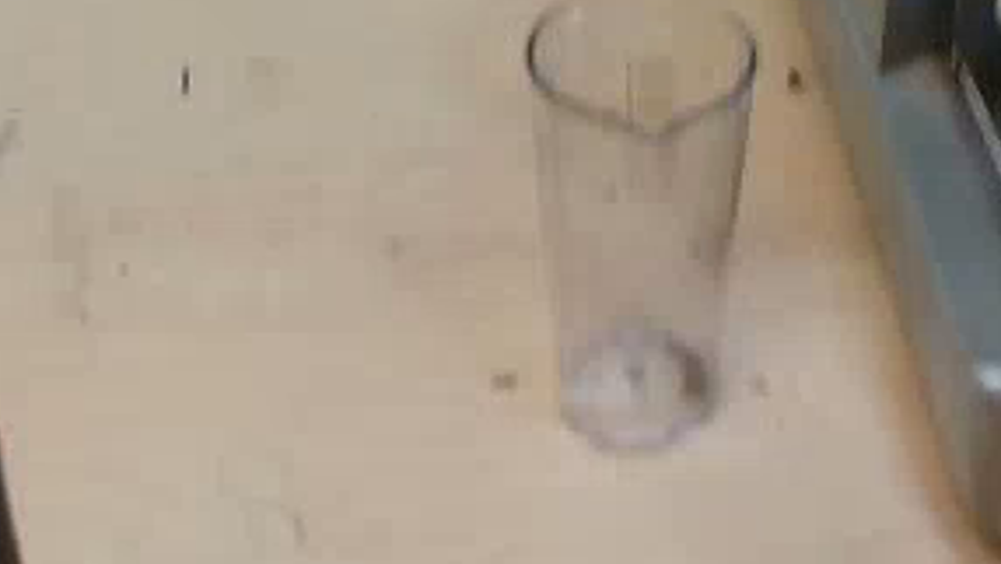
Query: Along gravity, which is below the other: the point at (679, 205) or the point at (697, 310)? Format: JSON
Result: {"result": "point at (697, 310)"}
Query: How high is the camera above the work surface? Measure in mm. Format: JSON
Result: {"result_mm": 395}
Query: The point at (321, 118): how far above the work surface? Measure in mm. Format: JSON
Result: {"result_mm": 0}
